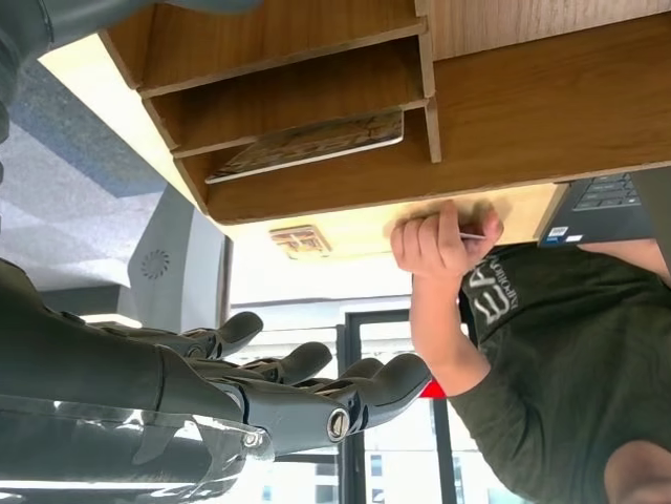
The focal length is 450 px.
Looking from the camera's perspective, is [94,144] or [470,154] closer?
[470,154]

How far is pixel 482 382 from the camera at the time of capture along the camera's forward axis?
2.528 feet

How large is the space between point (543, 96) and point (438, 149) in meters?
0.05

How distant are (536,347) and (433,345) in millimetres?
263

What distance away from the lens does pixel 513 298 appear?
88.0 cm

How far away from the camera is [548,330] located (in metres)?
0.84

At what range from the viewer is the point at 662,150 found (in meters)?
0.16

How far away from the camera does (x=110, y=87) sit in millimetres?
304

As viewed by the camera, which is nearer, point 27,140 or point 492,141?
point 492,141

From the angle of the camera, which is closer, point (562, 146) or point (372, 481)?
point (562, 146)

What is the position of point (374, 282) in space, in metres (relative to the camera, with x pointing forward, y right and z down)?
(3.181, 0.267, 0.217)

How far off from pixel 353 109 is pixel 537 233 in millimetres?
462

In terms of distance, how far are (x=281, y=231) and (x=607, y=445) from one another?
0.62m

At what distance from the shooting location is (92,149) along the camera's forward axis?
161.4 cm

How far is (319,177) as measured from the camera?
0.18m

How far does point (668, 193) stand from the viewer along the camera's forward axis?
0.29 metres

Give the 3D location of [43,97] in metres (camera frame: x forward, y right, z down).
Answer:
(1.358, -0.920, -0.488)
